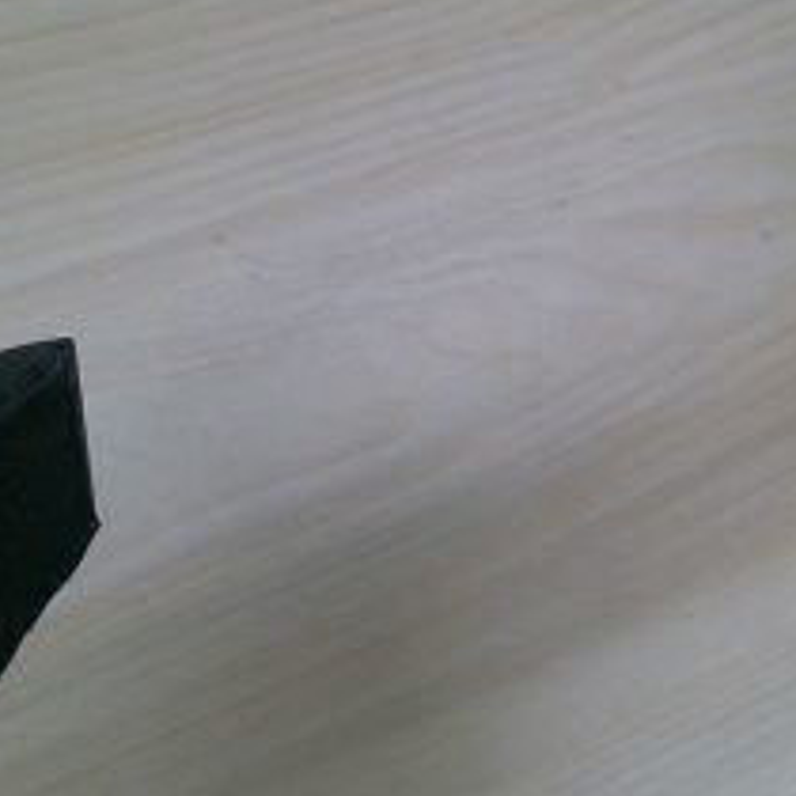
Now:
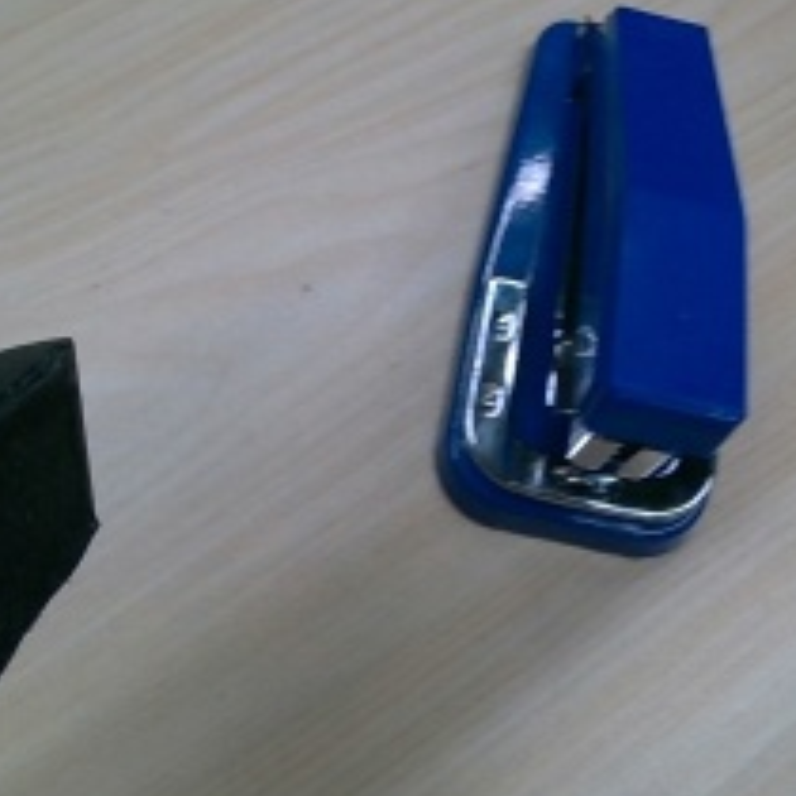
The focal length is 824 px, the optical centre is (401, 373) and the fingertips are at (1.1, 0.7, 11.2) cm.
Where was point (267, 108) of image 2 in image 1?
[723, 51]
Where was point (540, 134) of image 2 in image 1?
out of view
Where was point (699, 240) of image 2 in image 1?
out of view
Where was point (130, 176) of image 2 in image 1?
[592, 100]
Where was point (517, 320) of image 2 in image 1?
out of view
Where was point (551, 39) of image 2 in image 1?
out of view
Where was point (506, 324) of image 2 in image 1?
out of view
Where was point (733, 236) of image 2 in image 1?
out of view
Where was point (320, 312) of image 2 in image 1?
[779, 261]
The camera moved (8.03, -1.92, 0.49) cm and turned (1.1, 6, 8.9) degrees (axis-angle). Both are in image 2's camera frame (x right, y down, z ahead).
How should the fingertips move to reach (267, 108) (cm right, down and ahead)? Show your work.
Same point in image 1: (723, 51)
Lens distortion: small
With the camera's turn undone = (723, 51) rotated by (-1.1, -6, -8.9) degrees = (576, 41)
Shift in x = 576 − 267 = 309 px
Pixels from centre = 576 − 401 = 175 px
Depth = (focal length × move right − pixels from centre × move ahead) ÷ shift = (824 × 8.03 − 175 × 0.49) ÷ 309 = (6616.72 − 85.75) ÷ 309 = 6530.97 ÷ 309 = 21.1 cm
Right of the camera = (x − centre x) × depth ÷ focal length = (267 − 401) × 21.1 ÷ 824 = -3.4 cm
Down from the camera = (y − centre y) × depth ÷ focal length = (108 − 373) × 21.1 ÷ 824 = -6.8 cm
From the fingertips = (right, down, depth) − fingertips = (-3.4, -6.8, 21.1) − (1.1, 0.7, 11.2) = (-4.5, -7.5, 9.9) cm
Would closing now pinch that exact spot? no
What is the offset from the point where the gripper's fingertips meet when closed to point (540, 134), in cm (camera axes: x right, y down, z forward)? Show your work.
Same point in image 1: out of view, so can't triangulate
Depth ≈ 19.8 cm
Right of the camera = (x − centre x) × depth ÷ focal length = (540 − 401) × 19.8 ÷ 824 = 3.3 cm
Down from the camera = (y − centre y) × depth ÷ focal length = (134 − 373) × 19.8 ÷ 824 = -5.7 cm
From the fingertips = (right, down, depth) − fingertips = (3.3, -5.7, 19.8) − (1.1, 0.7, 11.2) = (2.2, -6.4, 8.6) cm
Would closing now pinch that exact spot? no
